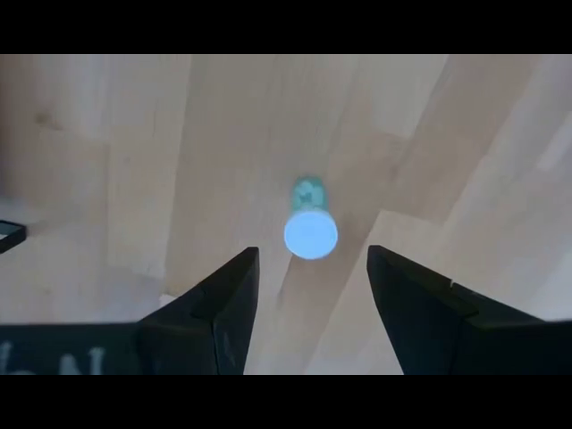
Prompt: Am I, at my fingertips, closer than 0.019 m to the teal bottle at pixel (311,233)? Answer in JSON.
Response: {"estimate": false}

